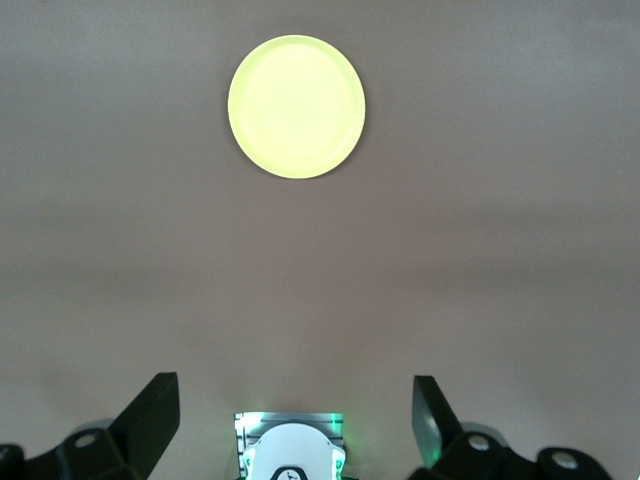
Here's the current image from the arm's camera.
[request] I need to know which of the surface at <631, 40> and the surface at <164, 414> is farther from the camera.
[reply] The surface at <631, 40>
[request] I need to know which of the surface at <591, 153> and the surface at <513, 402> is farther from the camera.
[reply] The surface at <513, 402>
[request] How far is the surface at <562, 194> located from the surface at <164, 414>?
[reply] 61.5cm
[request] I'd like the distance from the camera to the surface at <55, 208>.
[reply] 60.2cm
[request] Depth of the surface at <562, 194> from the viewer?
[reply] 57.7cm
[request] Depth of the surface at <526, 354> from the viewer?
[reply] 66.2cm
